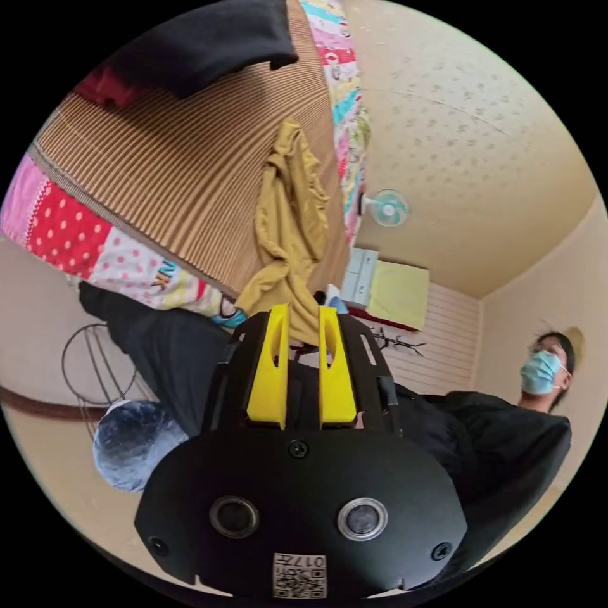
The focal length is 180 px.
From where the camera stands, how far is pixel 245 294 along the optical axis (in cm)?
39.8

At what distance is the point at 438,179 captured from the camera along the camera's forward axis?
1270 mm

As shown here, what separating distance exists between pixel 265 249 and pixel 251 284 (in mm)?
102

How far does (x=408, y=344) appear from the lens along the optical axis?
2.710 metres

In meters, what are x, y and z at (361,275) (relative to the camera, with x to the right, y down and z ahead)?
(0.894, -0.566, 2.741)

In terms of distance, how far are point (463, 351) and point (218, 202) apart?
3785mm

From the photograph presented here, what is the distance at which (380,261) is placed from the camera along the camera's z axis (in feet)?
9.376

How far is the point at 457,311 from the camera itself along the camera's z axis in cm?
258.2

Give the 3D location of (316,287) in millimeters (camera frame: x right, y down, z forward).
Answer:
(57, -119, 931)

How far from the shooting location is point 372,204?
1.659 metres

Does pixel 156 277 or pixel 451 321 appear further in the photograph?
pixel 451 321

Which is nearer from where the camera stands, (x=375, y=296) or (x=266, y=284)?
(x=266, y=284)

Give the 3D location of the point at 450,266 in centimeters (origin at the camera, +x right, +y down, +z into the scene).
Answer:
(246.5, -75.0, 237.6)

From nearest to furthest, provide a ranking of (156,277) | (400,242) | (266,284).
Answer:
(156,277) < (266,284) < (400,242)

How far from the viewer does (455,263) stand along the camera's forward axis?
2275 millimetres

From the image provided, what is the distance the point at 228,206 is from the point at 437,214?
250.2 cm

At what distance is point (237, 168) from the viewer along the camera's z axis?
0.269m

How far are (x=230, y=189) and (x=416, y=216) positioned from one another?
244.2cm

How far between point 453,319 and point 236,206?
365.0 centimetres

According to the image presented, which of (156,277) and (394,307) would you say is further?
(394,307)

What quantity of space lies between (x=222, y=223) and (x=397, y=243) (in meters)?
2.799

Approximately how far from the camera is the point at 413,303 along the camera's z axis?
8.587 feet

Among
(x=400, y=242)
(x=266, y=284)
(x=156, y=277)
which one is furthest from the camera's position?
(x=400, y=242)
